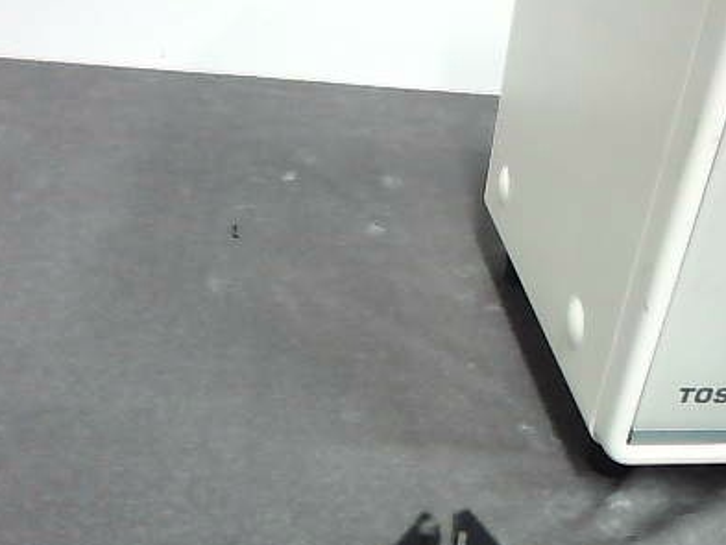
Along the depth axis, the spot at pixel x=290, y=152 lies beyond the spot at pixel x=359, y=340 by 19.3 centimetres.
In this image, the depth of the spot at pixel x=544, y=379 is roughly 35.9 centimetres.
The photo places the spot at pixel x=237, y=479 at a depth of 29.4 centimetres.
